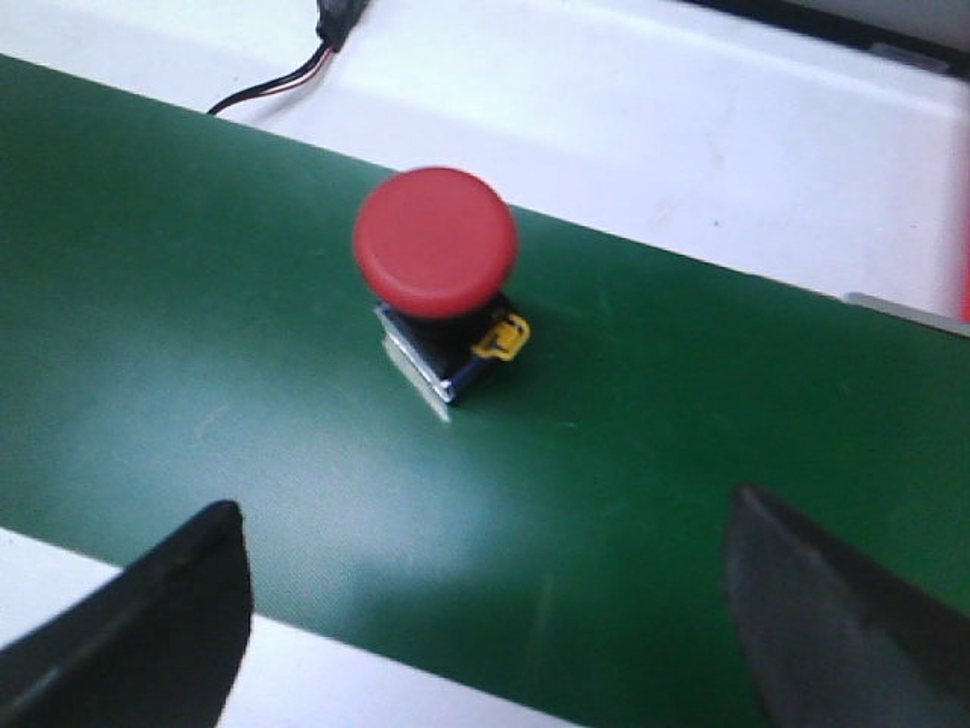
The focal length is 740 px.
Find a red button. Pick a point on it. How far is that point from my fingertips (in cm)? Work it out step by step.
Where the fingertips would meet: at (499, 551), depth: about 11.7 cm
Red button: at (435, 246), depth: about 16.2 cm
Forward = object depth - fingertip depth = 16.2 - 11.7 = 4.5 cm
Right of the fingertips: about -1.3 cm
Down from the fingertips: about -5.4 cm
Distance = sqrt(forward^2 + right^2 + down^2) = sqrt(4.5^2 + (-1.3)^2 + (-5.4)^2) = 7.1 cm
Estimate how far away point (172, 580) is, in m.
0.088
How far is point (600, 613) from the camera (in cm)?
21.6
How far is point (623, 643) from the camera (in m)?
0.214
